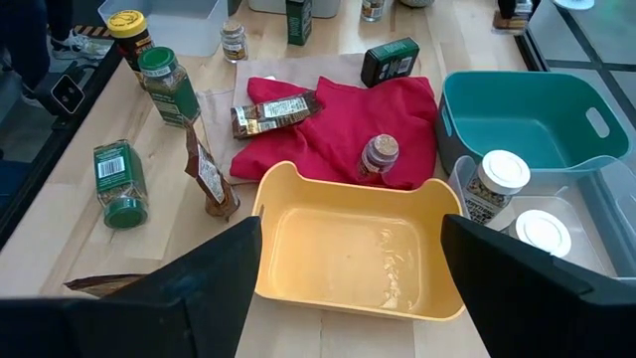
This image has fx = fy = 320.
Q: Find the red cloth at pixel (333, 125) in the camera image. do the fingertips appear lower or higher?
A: In the camera image, the fingertips appear lower than the red cloth at pixel (333, 125).
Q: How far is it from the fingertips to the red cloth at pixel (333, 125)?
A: I'd put it at 0.358 m.
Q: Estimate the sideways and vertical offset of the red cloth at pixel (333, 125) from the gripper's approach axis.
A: To line the gripper up with the red cloth at pixel (333, 125) in its own frame, it should move 0.010 m to the right and 0.034 m down.
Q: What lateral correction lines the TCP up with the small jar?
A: Close to 0.062 m to the right.
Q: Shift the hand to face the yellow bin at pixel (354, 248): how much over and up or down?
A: Shift it 0.032 m to the right and 0.154 m down.
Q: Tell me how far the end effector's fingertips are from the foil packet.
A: The foil packet is 0.372 m away.
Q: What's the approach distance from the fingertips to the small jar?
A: The small jar: 0.277 m.
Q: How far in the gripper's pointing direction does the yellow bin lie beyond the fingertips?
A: 0.233 m along the approach axis.
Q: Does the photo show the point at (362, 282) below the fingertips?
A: Yes.
